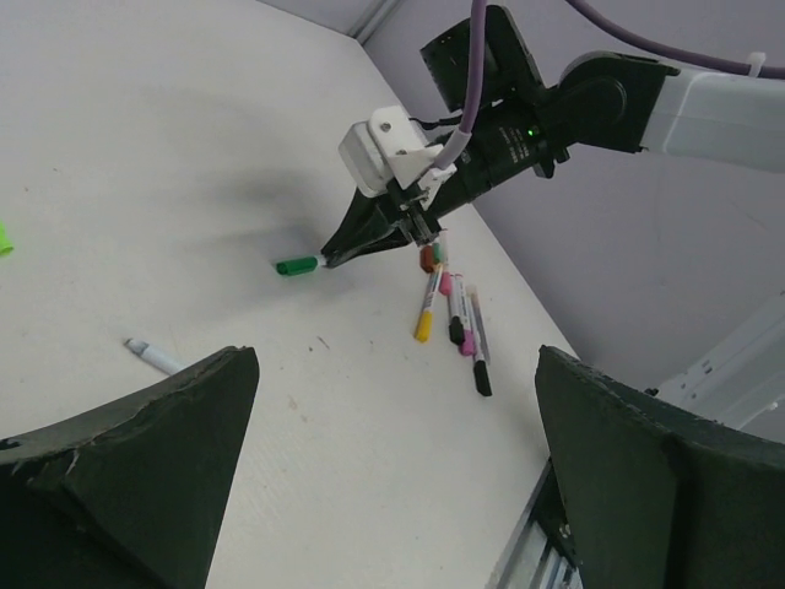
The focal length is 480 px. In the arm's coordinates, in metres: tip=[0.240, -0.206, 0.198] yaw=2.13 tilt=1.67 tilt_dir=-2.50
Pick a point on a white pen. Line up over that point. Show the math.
White pen: at (149, 352)
Going straight down, the gripper lands at: (163, 526)
Gap right in the image ≈ -0.045 m
Gap up in the image ≈ 0.085 m
Image right, in the arm's axes = (cos(yaw), sin(yaw)) = (cos(2.13), sin(2.13)) = (-0.531, 0.848)
Image up, in the arm's axes = (-sin(yaw), cos(yaw)) = (-0.848, -0.531)
Move = gap right · image right + gap up · image up = -0.045 · (-0.531, 0.848) + 0.085 · (-0.848, -0.531) = (-0.048, -0.083) m
Goal = tip + move = (0.240, -0.206) + (-0.048, -0.083) = (0.192, -0.289) m
Distance to move = √((-0.048)² + (-0.083)²) = 0.096 m
Lined up before the move (within 0.02 m)? 0.096 ≥ 0.02, so no
